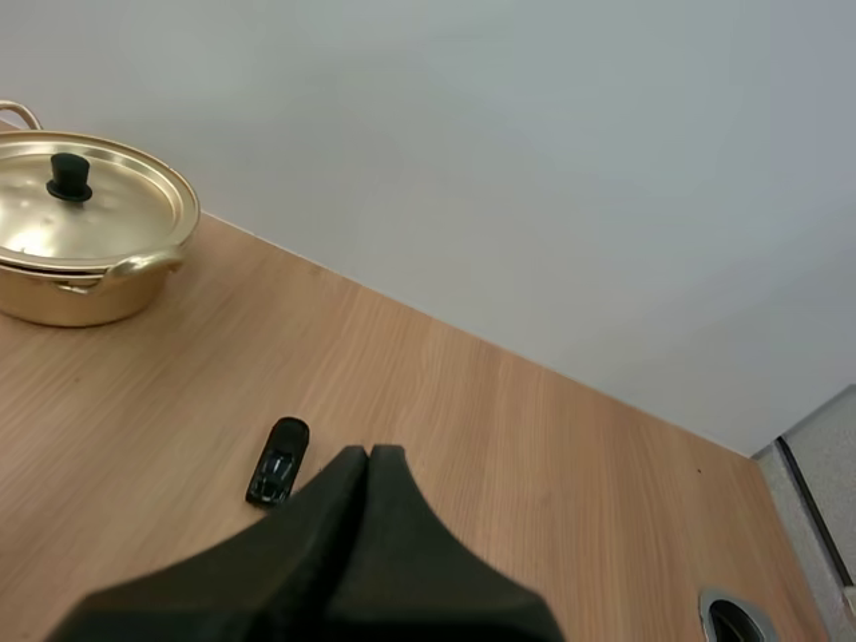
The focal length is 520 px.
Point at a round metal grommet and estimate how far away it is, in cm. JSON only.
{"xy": [729, 619], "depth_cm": 42.4}
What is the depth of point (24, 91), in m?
0.495
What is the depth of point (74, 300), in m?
0.356
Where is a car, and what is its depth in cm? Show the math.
Location: (278, 462)
Endpoints: (263, 506), (295, 419)
Span in the image = √((295 − 263)² + (506 − 419)²) = 93 px
Physical span ≈ 6.5 cm
Distance from the camera = focal length × physical span / span in the image = 520 × 6.5 / 93 = 36.3 cm
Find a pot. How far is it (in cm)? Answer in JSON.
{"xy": [80, 286], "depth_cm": 34.3}
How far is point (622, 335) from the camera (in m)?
0.528
